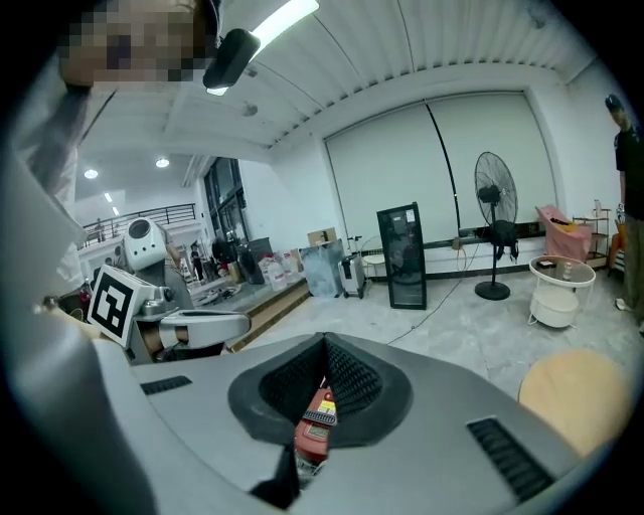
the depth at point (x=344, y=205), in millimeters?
Its depth is about 2645 millimeters.
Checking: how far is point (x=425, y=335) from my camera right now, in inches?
The camera is 43 inches from point (x=425, y=335).
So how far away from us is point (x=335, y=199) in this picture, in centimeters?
Depth: 256 centimeters.
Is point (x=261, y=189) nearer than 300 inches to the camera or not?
yes
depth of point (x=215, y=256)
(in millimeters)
Looks like 5277 millimeters.
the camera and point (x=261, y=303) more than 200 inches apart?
no
